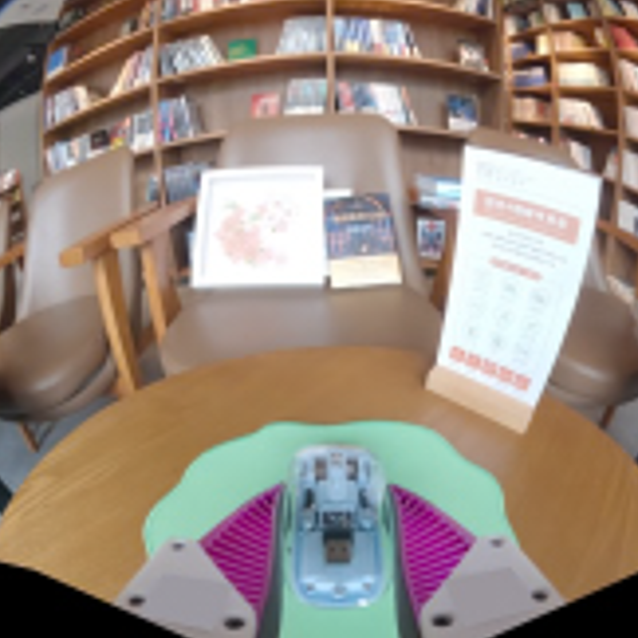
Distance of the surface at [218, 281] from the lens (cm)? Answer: 74.6 centimetres
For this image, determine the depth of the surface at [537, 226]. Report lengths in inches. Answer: 8.0 inches
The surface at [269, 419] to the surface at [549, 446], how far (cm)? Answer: 25.0 centimetres
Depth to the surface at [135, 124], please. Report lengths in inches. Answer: 56.5 inches
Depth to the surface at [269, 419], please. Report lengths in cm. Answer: 28.6 centimetres
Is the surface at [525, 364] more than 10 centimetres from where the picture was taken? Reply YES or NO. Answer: YES
